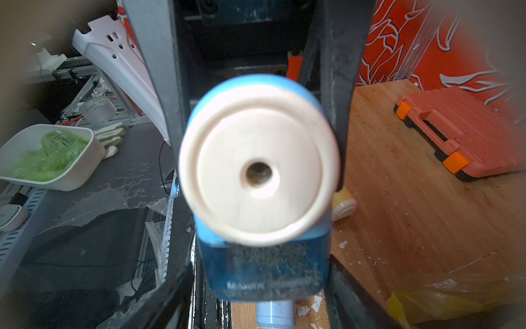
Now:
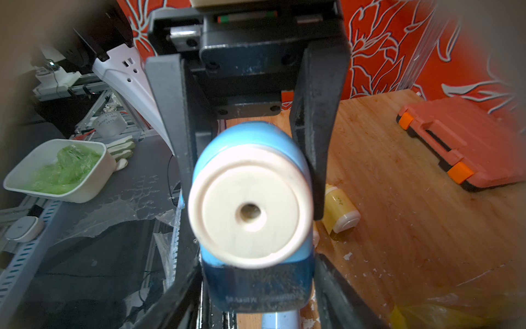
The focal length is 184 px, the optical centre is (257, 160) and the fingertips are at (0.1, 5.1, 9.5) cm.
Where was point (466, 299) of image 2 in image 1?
[464, 284]
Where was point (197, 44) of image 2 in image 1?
out of view
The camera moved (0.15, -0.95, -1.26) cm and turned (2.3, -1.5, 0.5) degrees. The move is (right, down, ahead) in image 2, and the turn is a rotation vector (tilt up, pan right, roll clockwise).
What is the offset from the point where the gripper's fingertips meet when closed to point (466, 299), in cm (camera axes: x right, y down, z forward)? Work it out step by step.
In image 1: (464, 284)
Lens distortion: small
Without the rotation = (464, 284) rotated by (-2.3, 1.5, -0.5) degrees = (483, 297)
Parallax in x = 483 − 466 = 17 px
Pixels from centre = 483 − 257 = 226 px
Depth = (focal length × move right − pixels from centre × move ahead) ÷ parallax = (184 × 0.15 − 226 × (-1.26)) ÷ 17 = (27.6 − (-284.76)) ÷ 17 = 312.36 ÷ 17 = 18.4 cm
Right of the camera ≈ 20.9 cm
Down from the camera ≈ 12.9 cm
From the fingertips = (right, down, depth) − fingertips = (20.9, 12.9, 18.4) − (0.1, 5.1, 9.5) = (20.8, 7.8, 8.9) cm
Is that point where the fingertips would close? no
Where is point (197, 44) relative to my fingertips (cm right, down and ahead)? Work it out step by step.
In image 1: out of view, so can't triangulate
Depth ≈ 10.2 cm
Right of the camera ≈ -3.3 cm
Down from the camera ≈ -6.0 cm
From the fingertips = (right, down, depth) − fingertips = (-3.3, -6.0, 10.2) − (0.1, 5.1, 9.5) = (-3.4, -11.1, 0.7) cm
Is that point where the fingertips would close? no
